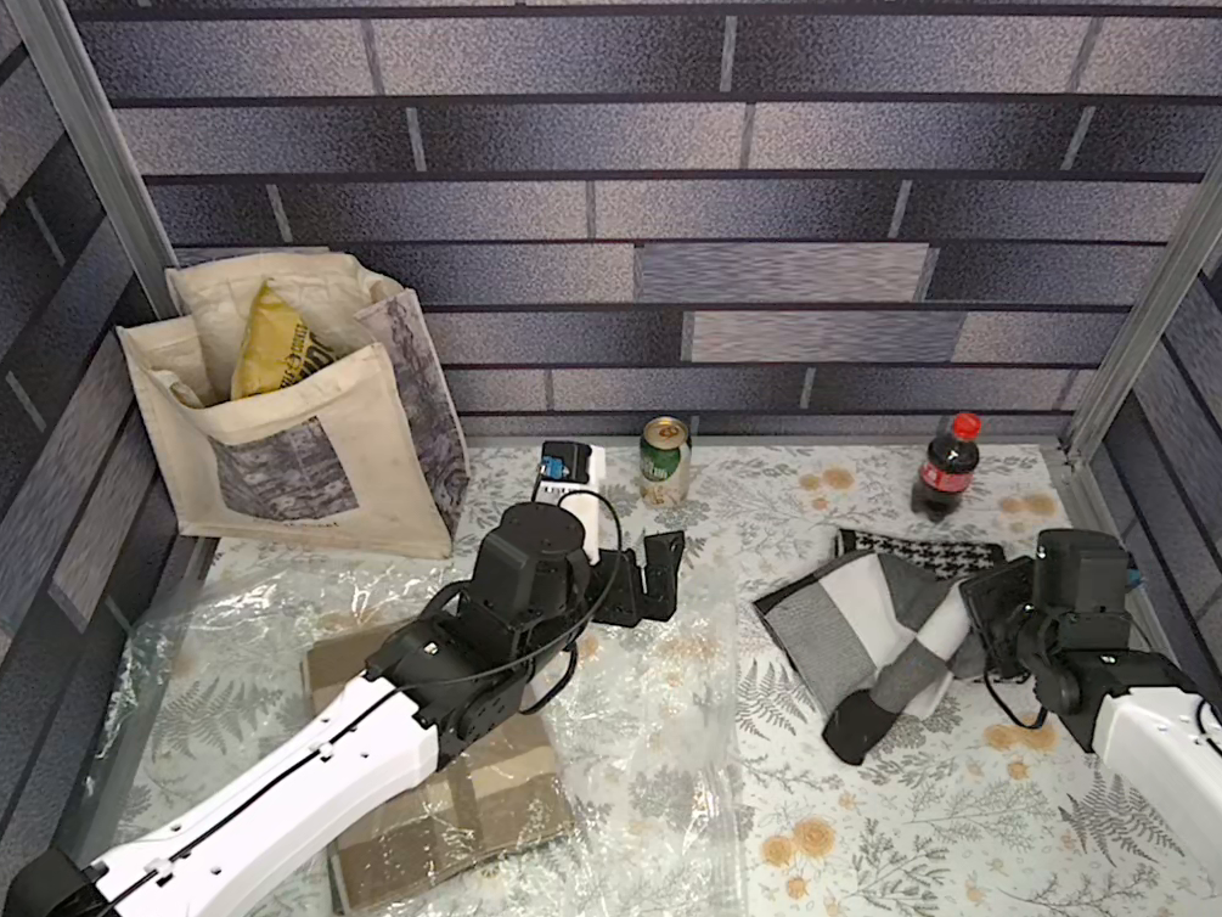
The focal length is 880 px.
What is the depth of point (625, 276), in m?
1.081
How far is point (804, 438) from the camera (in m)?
1.268
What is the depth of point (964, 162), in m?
0.970
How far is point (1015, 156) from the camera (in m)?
0.965
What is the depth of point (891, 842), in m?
0.884
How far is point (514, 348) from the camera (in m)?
1.162
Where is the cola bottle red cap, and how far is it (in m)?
(951, 465), 1.068 m
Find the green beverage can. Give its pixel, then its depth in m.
(665, 443), 1.086 m
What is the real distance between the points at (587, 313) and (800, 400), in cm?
32.8
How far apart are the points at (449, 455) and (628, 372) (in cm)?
26.4
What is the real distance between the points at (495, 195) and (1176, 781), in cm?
84.7
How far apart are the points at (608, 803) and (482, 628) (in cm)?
40.5
